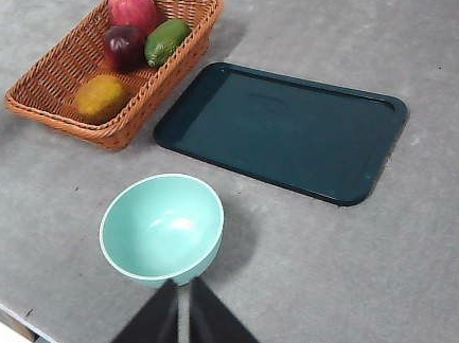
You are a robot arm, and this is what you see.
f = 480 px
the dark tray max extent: 271mm
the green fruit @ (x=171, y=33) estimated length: 73mm
